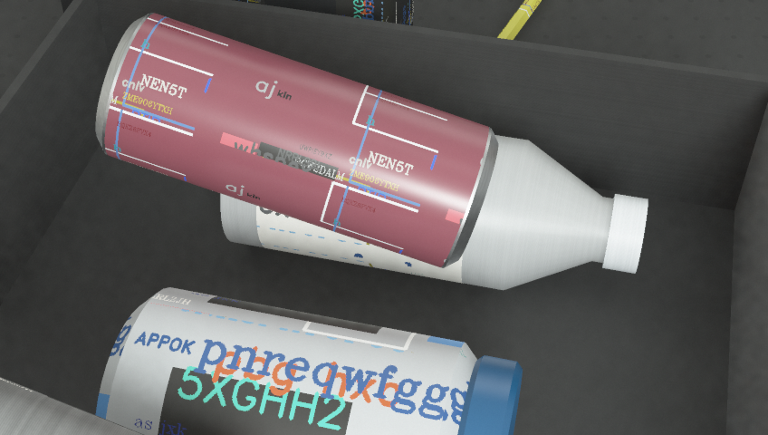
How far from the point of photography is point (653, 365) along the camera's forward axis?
44.9cm

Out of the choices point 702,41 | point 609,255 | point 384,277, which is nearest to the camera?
point 609,255

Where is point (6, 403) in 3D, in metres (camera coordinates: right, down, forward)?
(-0.097, 0.048, 0.294)

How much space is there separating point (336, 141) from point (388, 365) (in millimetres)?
78

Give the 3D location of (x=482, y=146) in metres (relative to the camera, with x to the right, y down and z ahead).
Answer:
(0.033, -0.024, 0.390)

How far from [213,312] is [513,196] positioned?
4.98 inches

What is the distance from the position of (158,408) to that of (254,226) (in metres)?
0.119

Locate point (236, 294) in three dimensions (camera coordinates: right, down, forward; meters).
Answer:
(-0.061, 0.032, 0.475)

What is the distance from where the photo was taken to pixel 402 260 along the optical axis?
0.453 metres

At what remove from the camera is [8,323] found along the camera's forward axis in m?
0.464

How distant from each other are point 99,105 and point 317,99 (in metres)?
0.074

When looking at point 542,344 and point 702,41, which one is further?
point 702,41

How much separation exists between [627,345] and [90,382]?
0.693 ft

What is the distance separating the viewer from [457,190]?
0.384 meters

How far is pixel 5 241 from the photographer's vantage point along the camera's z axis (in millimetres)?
466

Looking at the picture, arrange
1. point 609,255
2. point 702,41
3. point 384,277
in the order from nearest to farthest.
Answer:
1. point 609,255
2. point 384,277
3. point 702,41

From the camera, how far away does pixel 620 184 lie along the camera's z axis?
0.513 m

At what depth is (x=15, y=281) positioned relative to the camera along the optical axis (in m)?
0.480

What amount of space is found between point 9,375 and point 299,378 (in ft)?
0.496

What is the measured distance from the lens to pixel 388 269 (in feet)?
1.530

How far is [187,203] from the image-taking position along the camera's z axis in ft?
1.681

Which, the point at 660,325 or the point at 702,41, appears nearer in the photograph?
the point at 660,325
